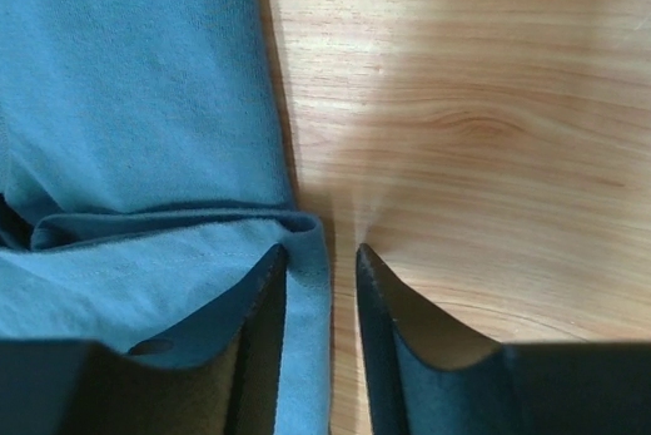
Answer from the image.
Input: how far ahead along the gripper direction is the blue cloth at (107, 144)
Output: Around 23 mm
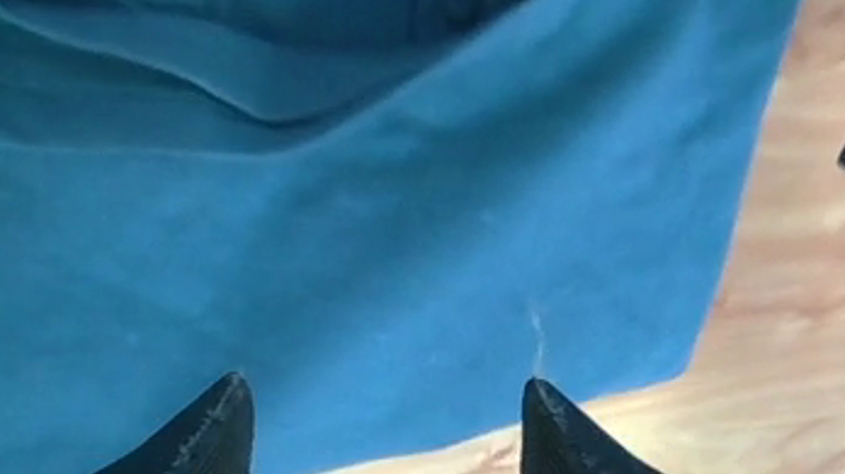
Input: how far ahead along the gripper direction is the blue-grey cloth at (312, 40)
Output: Around 127 mm
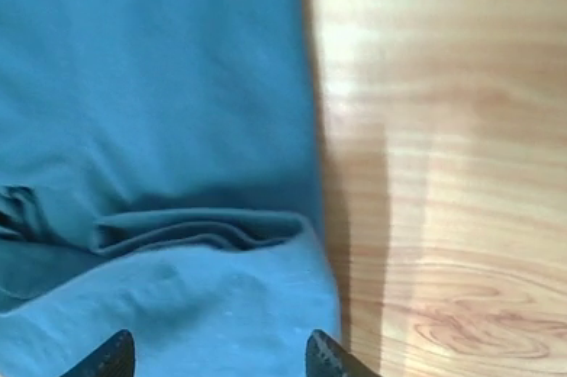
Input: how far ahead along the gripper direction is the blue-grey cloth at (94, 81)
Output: Around 110 mm
